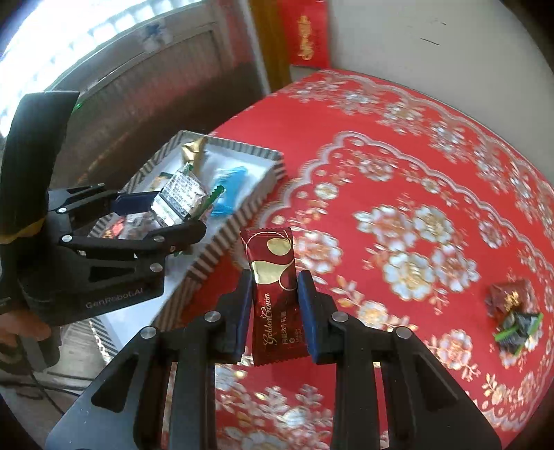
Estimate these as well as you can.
Not the pixel distance, the real one: how far is the surface at (x=233, y=170) from the surface at (x=276, y=390)? Give it in centimetres. Digits only. 26.4
Where along the depth axis is the surface at (x=377, y=141), counting from the camera? Give it in centimetres. Digits only. 29.1
Find the distance between the surface at (x=233, y=170) and the camera. Give it in centimetres. Digits only. 27.7
Determine the distance from the surface at (x=377, y=141) to the surface at (x=146, y=307). Give it in centimetres. Digits only. 40.5
